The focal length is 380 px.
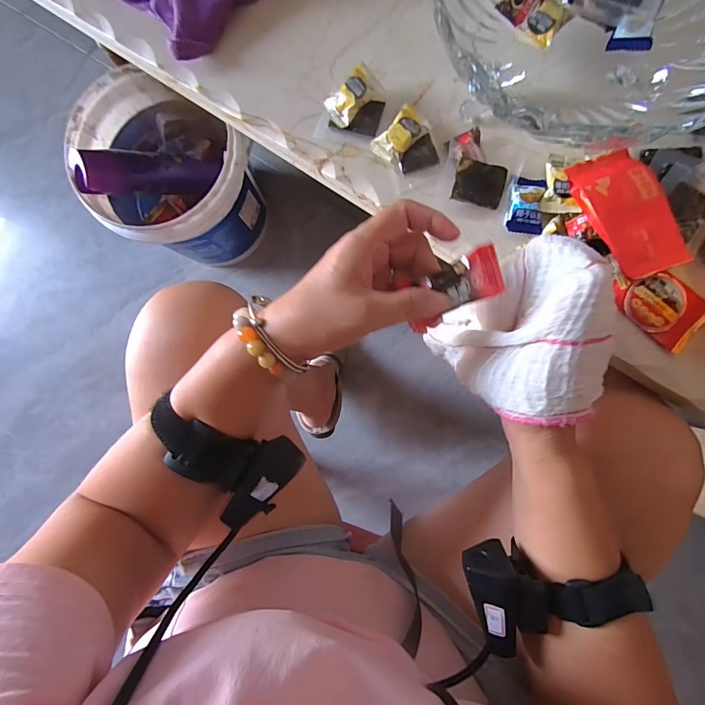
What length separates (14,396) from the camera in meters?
0.82

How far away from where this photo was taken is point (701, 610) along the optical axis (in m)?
0.73

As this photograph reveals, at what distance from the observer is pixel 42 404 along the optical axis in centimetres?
81.8

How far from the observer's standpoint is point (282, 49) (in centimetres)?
34.0

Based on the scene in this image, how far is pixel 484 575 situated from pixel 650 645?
0.11 metres

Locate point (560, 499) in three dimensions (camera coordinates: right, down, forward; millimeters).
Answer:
(132, 93, 240)

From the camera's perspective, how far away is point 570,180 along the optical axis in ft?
0.99

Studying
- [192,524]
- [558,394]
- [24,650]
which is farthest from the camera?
[192,524]

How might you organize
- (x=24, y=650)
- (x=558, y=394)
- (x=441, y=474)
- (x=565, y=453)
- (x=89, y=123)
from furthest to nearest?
(x=441, y=474) > (x=89, y=123) > (x=565, y=453) > (x=558, y=394) > (x=24, y=650)

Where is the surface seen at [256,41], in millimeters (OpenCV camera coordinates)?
(-87, -280, 341)

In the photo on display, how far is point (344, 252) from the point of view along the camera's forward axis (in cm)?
23.0

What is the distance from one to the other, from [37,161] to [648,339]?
114.6 centimetres

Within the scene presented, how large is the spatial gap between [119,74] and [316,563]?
0.72 metres

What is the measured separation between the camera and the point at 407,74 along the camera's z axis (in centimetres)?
33.3

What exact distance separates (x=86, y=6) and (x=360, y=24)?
25.5 centimetres

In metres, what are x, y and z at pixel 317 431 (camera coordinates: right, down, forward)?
(-0.064, 0.142, 0.687)

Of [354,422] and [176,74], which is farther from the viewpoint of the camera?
[354,422]

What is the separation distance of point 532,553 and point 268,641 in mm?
178

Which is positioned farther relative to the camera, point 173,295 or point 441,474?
point 441,474

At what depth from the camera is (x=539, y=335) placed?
0.699ft

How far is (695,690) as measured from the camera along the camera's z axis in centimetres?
73.1

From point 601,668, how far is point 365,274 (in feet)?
0.93

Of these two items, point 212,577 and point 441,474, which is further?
point 441,474
